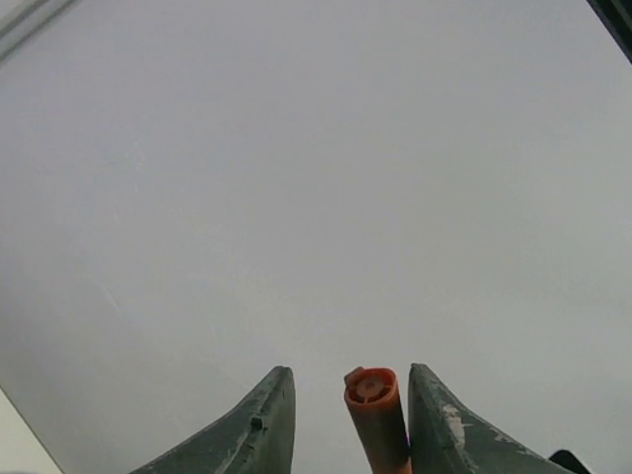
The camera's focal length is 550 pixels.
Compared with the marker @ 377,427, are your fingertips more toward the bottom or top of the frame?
top
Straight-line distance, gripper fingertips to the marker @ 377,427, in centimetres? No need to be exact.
3
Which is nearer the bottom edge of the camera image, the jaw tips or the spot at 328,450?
the spot at 328,450
